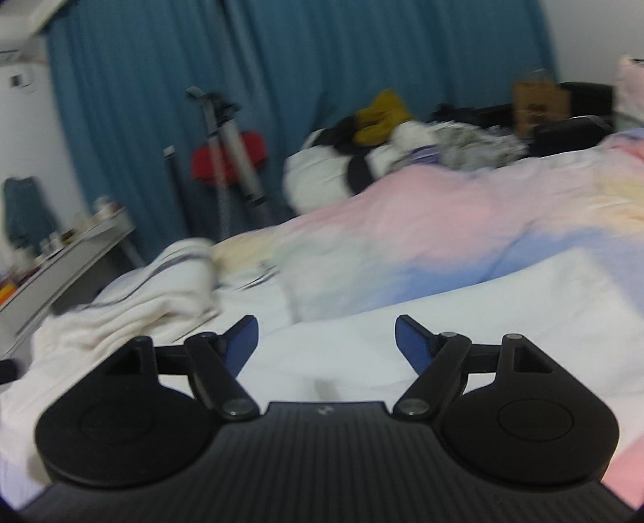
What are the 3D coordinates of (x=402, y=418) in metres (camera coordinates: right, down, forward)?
(0.015, 0.034, 0.054)

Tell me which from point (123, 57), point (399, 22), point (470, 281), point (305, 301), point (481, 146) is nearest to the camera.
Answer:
point (470, 281)

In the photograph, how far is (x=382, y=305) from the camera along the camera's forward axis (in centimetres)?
32.5

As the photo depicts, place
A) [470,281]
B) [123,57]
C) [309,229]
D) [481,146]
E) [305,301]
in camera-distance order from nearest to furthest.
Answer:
[470,281] < [305,301] < [309,229] < [481,146] < [123,57]

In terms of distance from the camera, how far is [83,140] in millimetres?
1443

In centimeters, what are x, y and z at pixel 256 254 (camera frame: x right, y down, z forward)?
(-13.1, 0.0, 53.2)

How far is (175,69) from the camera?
128.8 centimetres

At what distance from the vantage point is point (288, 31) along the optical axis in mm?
1152

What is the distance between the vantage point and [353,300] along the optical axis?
34.9cm

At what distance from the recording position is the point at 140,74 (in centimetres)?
129.3

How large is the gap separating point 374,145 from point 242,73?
34.22 inches

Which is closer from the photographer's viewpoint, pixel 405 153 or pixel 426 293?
pixel 426 293

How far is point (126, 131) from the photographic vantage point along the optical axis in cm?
147.0

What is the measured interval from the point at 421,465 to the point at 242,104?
1637 mm

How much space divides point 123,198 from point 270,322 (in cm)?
195.2

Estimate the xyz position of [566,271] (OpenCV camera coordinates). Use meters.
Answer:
(0.252, 0.018, 0.243)

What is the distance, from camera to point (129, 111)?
4.614 feet

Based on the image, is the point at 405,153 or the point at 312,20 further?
the point at 312,20

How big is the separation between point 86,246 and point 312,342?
164.4cm

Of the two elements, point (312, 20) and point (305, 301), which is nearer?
point (305, 301)

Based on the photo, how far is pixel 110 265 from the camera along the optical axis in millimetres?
1811

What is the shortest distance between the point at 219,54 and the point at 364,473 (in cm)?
173.5

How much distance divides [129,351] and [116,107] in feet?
6.875
